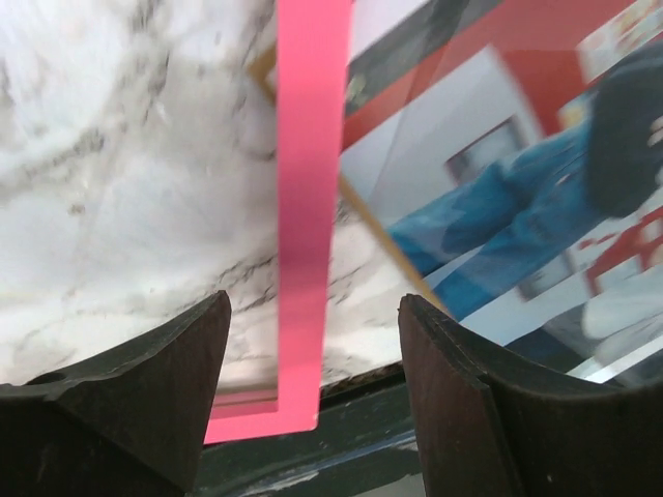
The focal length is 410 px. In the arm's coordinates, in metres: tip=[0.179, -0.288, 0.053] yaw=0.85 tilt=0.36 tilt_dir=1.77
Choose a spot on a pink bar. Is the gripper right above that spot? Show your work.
Pink bar: at (314, 28)
Spot straight below the gripper: (308, 277)
Gap right in the picture ≈ 0.005 m
Gap up in the picture ≈ 0.088 m
Picture right, in the arm's axes = (cos(yaw), sin(yaw)) = (cos(0.85), sin(0.85)) = (0.660, 0.751)
Picture up, in the arm's axes = (-sin(yaw), cos(yaw)) = (-0.751, 0.660)
Move = gap right · picture right + gap up · picture up = 0.005 · (0.660, 0.751) + 0.088 · (-0.751, 0.660) = (-0.063, 0.062) m
Goal = tip + move = (0.179, -0.288) + (-0.063, 0.062) = (0.116, -0.226) m
Length of the move = √((-0.063)² + 0.062²) = 0.088 m
Lined up (within 0.02 m)? 0.088 ≥ 0.02, so no
